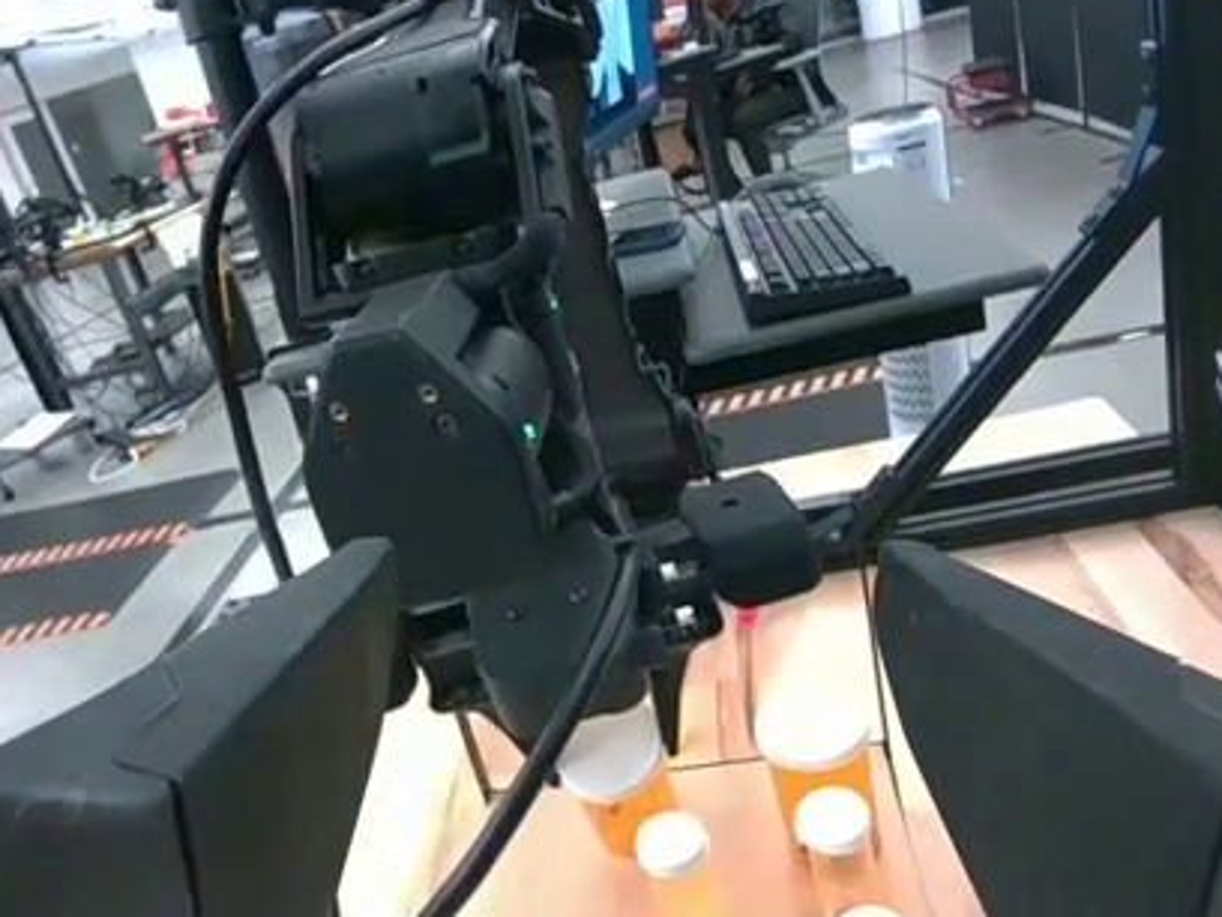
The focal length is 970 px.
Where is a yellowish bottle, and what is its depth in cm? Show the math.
Location: (612, 765)
Edge pixels: (577, 796), (667, 772)
Span in pixels = √((667 - 577)² + (796 - 772)²) = 93 px
True span ≈ 3.8 cm
Distance from the camera = focal length · true span / span in pixels = 970 · 3.8 / 93 = 39.6 cm
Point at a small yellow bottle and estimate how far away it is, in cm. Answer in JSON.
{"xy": [831, 816], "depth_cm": 35.2}
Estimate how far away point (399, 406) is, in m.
0.239
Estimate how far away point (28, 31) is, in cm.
451.2
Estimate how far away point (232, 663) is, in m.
0.075
